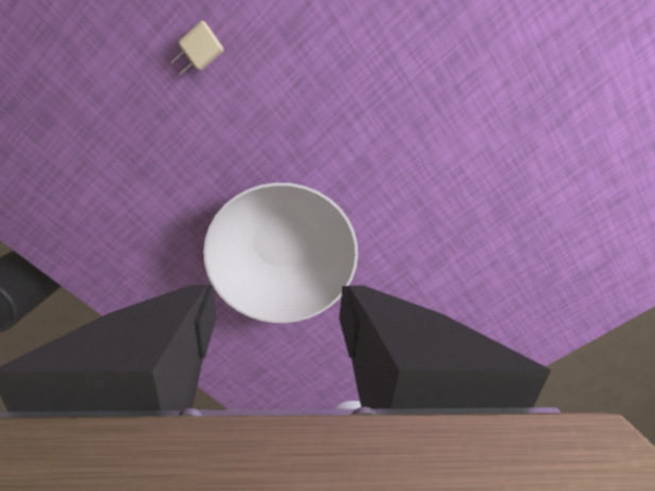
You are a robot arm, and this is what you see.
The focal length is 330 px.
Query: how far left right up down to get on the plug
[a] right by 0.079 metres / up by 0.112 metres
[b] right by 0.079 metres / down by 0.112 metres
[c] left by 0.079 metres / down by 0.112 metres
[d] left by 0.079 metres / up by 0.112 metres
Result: [d]
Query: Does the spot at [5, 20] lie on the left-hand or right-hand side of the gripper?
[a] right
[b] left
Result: [b]
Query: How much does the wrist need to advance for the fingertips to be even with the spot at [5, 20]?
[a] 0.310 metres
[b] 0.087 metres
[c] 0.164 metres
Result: [a]
